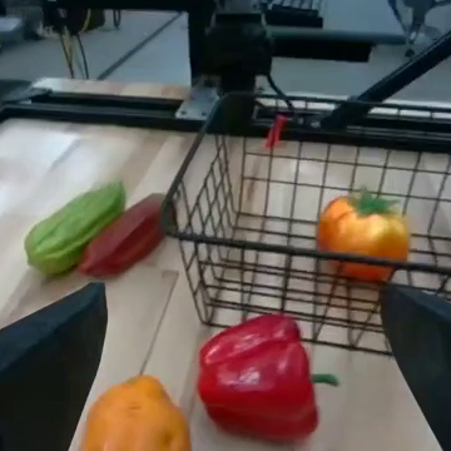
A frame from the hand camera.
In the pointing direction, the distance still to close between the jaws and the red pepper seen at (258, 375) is 9.7 cm.
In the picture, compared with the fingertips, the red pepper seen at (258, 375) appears lower.
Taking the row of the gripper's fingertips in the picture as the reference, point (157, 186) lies above it.
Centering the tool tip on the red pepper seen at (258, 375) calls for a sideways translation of 1.8 cm to the right.
